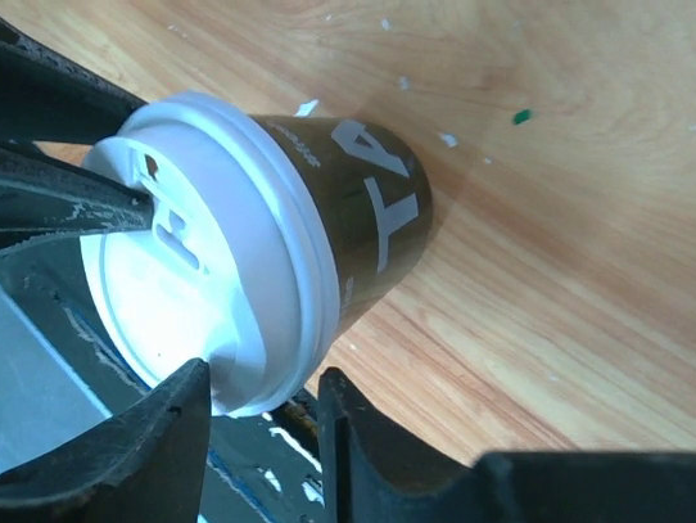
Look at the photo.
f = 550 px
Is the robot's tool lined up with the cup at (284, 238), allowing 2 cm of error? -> no
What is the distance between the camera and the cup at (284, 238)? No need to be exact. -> 12 cm
